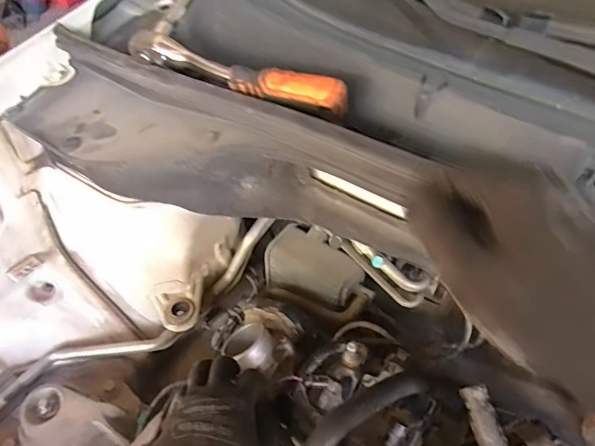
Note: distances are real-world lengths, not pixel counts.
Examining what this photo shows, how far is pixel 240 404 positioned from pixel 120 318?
13.11 inches

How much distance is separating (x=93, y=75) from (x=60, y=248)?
0.255 metres

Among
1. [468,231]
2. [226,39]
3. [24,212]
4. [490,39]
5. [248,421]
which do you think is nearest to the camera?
[468,231]

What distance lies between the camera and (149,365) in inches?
27.48

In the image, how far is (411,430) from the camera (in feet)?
1.568

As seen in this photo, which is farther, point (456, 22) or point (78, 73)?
point (78, 73)

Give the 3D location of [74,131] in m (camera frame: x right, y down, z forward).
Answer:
(-0.237, -0.097, 0.456)

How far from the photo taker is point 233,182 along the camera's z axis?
464 mm

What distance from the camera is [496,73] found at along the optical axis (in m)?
0.412

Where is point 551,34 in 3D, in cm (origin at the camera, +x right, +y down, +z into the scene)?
(22.0, -16.4, 40.0)

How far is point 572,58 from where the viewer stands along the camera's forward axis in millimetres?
392

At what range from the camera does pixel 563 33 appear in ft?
1.304

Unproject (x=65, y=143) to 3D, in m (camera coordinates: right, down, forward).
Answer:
(-0.242, -0.083, 0.446)

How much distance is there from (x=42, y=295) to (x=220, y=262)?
0.908ft

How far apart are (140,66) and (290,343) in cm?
37.2

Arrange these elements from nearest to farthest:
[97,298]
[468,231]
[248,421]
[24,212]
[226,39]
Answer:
[468,231], [248,421], [226,39], [24,212], [97,298]

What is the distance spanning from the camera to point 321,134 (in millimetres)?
361

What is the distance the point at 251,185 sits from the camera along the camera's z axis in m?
0.477

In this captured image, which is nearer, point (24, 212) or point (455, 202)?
point (455, 202)

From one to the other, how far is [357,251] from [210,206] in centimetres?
23.3

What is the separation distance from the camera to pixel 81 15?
1.823ft

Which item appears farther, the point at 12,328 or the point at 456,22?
the point at 12,328

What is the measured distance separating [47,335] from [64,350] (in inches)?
1.44
